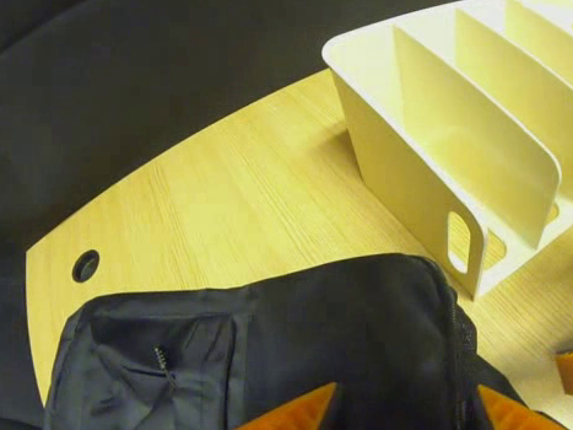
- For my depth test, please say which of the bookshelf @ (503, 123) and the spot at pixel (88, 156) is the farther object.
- the spot at pixel (88, 156)
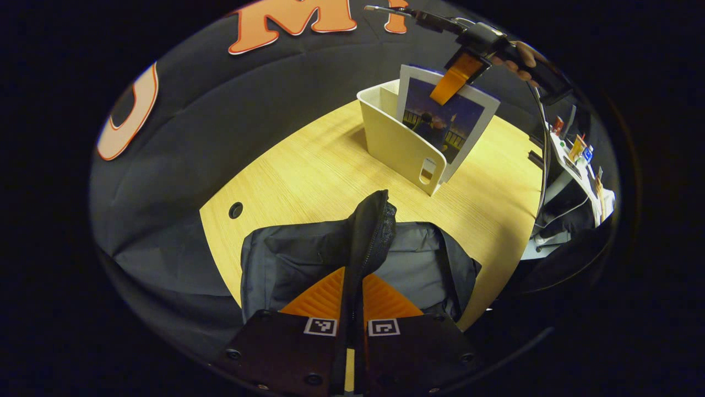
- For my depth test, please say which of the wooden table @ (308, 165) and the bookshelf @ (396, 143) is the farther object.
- the wooden table
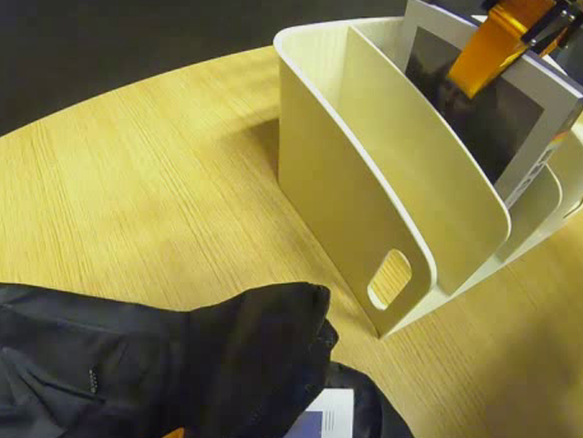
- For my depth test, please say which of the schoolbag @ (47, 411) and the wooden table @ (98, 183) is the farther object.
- the wooden table
